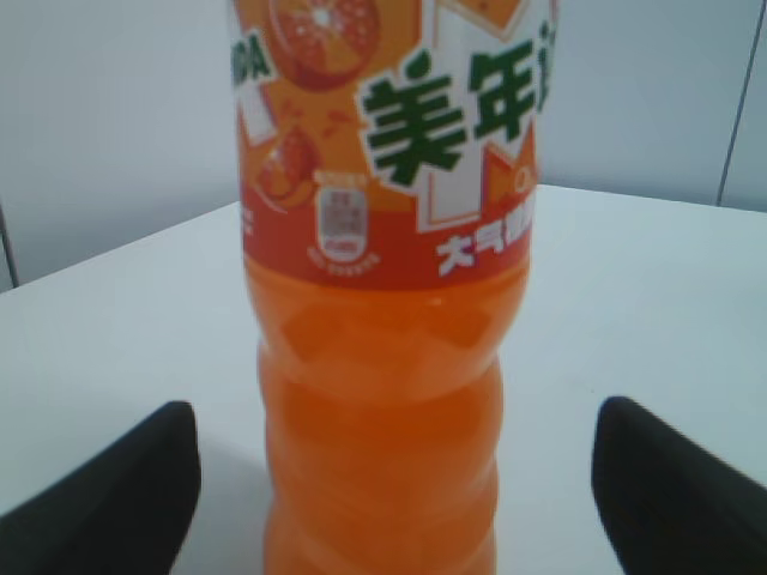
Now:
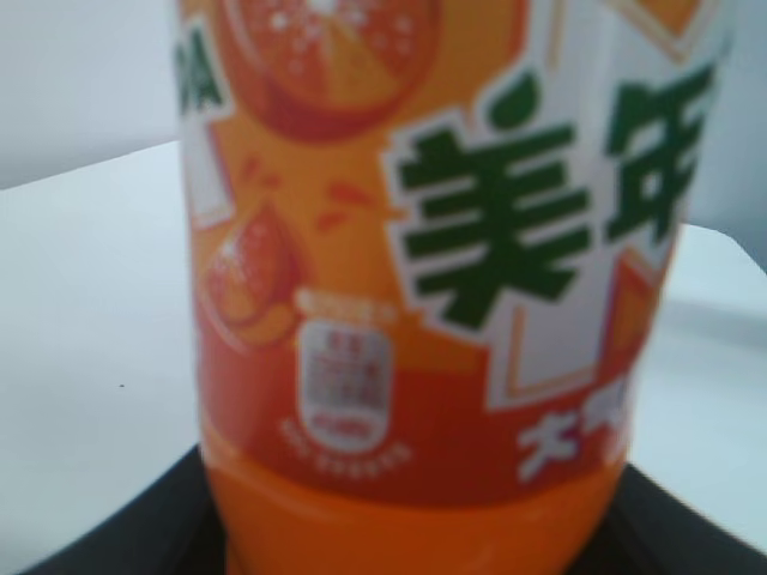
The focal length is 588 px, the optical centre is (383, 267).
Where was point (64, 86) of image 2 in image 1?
[231, 153]
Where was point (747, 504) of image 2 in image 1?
out of view
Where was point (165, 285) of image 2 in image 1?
hidden
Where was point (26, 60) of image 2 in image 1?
[198, 132]
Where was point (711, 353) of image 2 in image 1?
out of view
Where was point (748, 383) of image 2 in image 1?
out of view
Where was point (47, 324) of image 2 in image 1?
[213, 420]
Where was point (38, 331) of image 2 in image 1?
[205, 429]
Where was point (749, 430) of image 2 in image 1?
out of view
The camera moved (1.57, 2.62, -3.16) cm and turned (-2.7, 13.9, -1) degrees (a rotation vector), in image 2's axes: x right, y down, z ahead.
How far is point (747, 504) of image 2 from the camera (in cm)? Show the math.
Same point in image 1: out of view, so can't triangulate
Depth by eye ≈ 21.6 cm
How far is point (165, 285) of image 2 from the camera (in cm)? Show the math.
Same point in image 1: hidden, so can't triangulate
Depth by eye ≈ 30.1 cm
